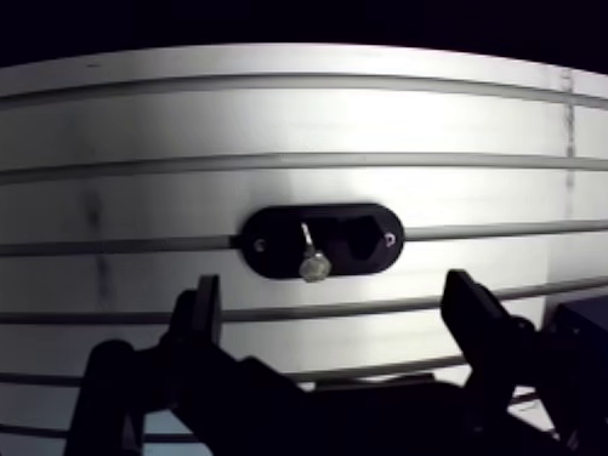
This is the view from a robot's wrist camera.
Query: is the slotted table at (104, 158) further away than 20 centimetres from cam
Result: yes
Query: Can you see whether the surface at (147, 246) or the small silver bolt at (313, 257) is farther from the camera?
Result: The farther one is the surface at (147, 246).
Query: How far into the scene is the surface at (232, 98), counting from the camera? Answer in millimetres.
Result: Somewhere near 272 millimetres.
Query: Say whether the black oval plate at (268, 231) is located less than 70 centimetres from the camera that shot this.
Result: yes
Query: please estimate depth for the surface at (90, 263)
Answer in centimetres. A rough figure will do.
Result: It's roughly 28 centimetres from the lens.
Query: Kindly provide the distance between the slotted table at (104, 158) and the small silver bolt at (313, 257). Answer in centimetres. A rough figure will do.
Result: Around 14 centimetres, point to point.
